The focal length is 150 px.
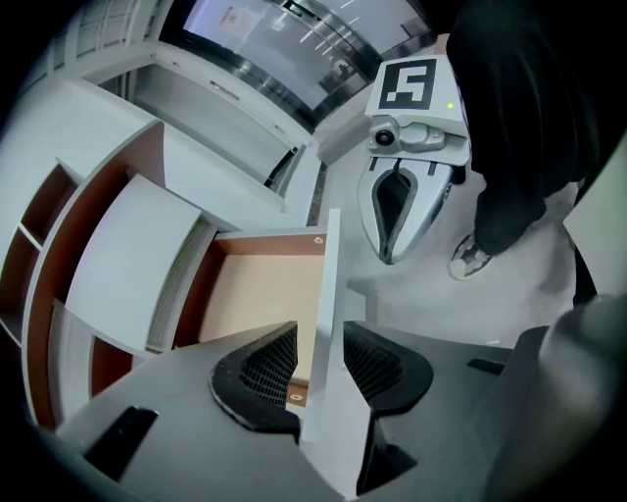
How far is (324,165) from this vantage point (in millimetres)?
1401

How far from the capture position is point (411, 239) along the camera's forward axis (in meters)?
0.115

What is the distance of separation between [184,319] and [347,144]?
60.88 inches

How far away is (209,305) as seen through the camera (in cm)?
21.4

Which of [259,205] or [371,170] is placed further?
[259,205]

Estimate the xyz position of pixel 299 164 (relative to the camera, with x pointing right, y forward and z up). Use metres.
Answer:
(-0.144, 1.131, 0.718)

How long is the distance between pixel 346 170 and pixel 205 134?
1.791 meters

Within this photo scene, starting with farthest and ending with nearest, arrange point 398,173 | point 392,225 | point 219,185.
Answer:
point 219,185, point 392,225, point 398,173

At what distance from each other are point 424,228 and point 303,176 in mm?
1166

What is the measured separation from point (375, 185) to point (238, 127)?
2.017m

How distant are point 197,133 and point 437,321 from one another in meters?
2.617

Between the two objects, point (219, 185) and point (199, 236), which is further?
point (219, 185)

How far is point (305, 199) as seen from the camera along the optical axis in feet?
3.447

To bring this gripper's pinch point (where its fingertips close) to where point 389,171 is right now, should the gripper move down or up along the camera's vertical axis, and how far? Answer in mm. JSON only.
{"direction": "up", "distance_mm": 134}

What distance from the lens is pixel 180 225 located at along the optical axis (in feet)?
0.502

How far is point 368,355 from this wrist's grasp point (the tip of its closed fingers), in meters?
0.049

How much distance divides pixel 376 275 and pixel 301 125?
68.85 inches

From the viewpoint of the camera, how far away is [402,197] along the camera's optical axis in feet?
0.506

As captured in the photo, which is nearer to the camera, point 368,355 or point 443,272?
point 368,355

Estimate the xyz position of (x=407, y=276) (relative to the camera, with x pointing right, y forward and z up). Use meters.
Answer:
(0.309, 0.457, -0.089)

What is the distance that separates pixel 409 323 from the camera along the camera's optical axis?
0.383 meters

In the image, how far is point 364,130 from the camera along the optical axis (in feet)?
3.376

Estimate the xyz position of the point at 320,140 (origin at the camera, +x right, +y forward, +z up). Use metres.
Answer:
(0.049, 1.446, 1.233)

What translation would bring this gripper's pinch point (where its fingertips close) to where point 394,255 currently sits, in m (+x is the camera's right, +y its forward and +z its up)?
(0.063, 0.016, 0.049)

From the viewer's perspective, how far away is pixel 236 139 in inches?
55.71

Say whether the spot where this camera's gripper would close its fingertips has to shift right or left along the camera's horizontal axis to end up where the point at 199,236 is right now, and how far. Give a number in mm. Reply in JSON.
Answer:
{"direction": "left", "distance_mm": 188}

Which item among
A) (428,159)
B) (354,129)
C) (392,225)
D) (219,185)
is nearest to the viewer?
(428,159)
